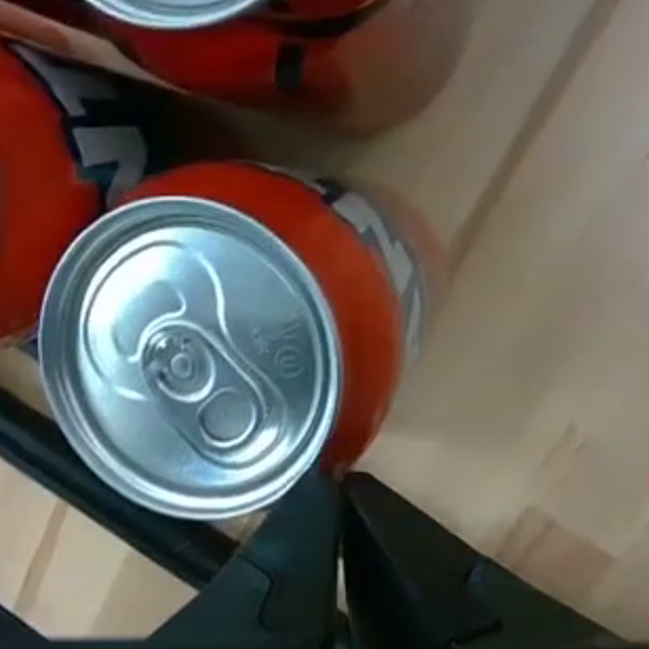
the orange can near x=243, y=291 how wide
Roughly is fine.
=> 6 centimetres
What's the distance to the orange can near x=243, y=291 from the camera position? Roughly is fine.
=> 11 centimetres
